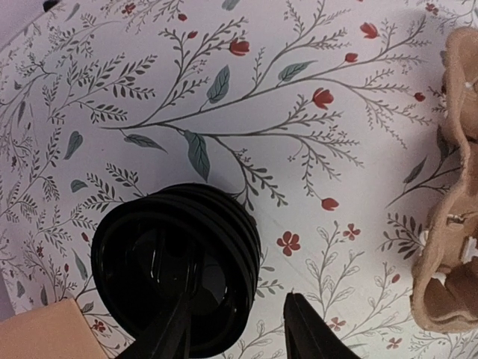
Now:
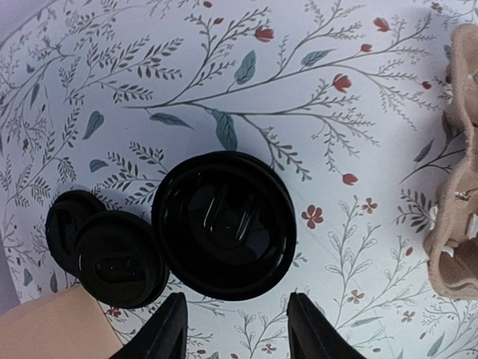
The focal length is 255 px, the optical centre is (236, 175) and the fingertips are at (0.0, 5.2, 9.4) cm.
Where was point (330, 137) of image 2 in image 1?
[308, 158]
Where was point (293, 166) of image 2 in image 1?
[268, 190]
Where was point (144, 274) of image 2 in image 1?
[120, 295]
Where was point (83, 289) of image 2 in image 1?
[70, 303]
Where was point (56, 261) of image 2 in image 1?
[45, 276]
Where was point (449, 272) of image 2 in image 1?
[436, 304]
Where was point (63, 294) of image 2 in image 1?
[54, 307]
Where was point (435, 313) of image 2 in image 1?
[424, 339]
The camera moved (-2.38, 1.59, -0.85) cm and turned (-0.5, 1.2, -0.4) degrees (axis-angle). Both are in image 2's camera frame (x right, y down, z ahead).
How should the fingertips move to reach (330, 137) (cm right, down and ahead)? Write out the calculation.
Same point in image 1: (308, 158)
Lens distortion: too large to triangulate
Depth ~ 18.0 cm
Right of the camera ~ 7.0 cm
Down from the camera ~ -2.9 cm
From the fingertips = (right, down, depth) - fingertips = (7.0, -2.9, 18.0) - (0.0, 5.2, 9.4) = (7.0, -8.1, 8.6) cm
Between the fingers? no
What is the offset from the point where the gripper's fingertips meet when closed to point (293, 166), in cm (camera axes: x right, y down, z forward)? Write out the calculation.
Same point in image 1: (268, 190)
Lens distortion: small
Without the rotation = (268, 190) rotated by (0.5, -1.2, 0.4) degrees = (262, 188)
Shift in x = 262 - 293 = -31 px
Pixels from centre = 262 - 236 = 26 px
Depth = (focal length * move right - pixels from centre * move ahead) / shift = (255 * (-2.38) - 26 * (-0.85)) / (-31) = (-606.9 - (-22.1)) / (-31) = -584.8 / (-31) = 18.9 cm
Right of the camera = (x - centre x) * depth / focal length = (293 - 236) * 18.9 / 255 = 4.2 cm
Down from the camera = (y - centre y) * depth / focal length = (166 - 175) * 18.9 / 255 = -0.7 cm
From the fingertips = (right, down, depth) - fingertips = (4.2, -0.7, 18.9) - (0.0, 5.2, 9.4) = (4.2, -5.9, 9.5) cm
Between the fingers? no
